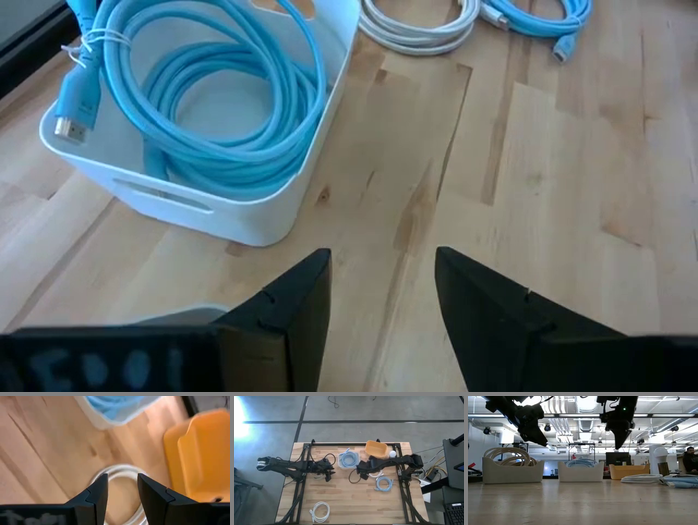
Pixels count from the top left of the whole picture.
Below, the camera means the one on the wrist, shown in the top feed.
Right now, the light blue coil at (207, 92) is 10.3 inches from the gripper tips.
